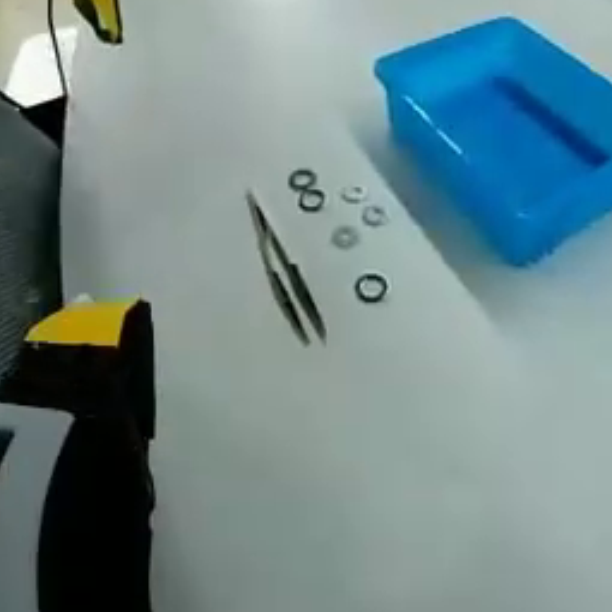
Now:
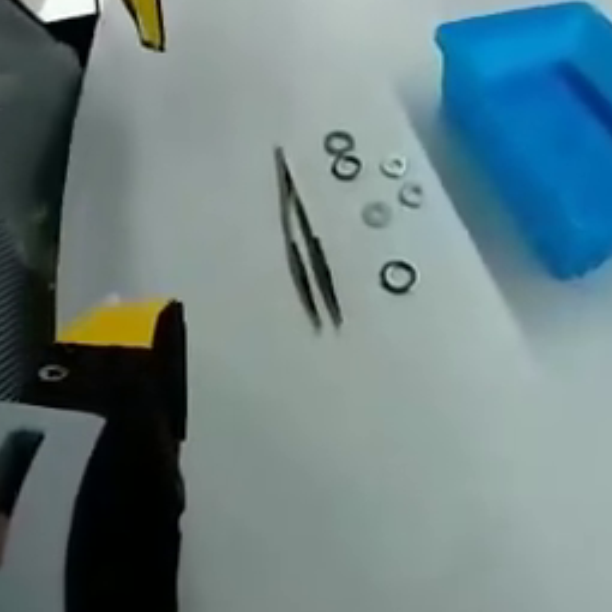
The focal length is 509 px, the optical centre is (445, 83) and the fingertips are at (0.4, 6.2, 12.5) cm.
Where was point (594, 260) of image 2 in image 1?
[546, 246]
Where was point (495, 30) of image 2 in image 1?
[430, 55]
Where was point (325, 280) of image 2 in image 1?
[307, 301]
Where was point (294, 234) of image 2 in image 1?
[273, 264]
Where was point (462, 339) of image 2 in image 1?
[435, 335]
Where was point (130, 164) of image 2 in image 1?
[113, 224]
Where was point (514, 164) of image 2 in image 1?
[459, 172]
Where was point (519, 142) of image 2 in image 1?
[463, 152]
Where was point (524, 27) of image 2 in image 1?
[456, 49]
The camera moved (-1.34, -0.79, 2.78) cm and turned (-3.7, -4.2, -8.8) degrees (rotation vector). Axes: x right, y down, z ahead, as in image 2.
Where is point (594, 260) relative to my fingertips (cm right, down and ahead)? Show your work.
Match in image 1: (546, 246)
Lens distortion: too large to triangulate
Estimated depth ≈ 23.4 cm
Right of the camera ≈ 7.4 cm
Down from the camera ≈ 8.8 cm
From the fingertips = (right, down, depth) - fingertips = (7.4, 8.8, 23.4) - (0.4, 6.2, 12.5) = (7.0, 2.6, 10.9) cm
Would the fingertips close on that exact spot? no
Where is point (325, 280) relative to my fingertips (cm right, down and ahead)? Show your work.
Match in image 1: (307, 301)
Lens distortion: too large to triangulate
Estimated depth ≈ 23.2 cm
Right of the camera ≈ -5.9 cm
Down from the camera ≈ 9.7 cm
From the fingertips = (right, down, depth) - fingertips = (-5.9, 9.7, 23.2) - (0.4, 6.2, 12.5) = (-6.3, 3.5, 10.7) cm
Would the fingertips close on that exact spot? no
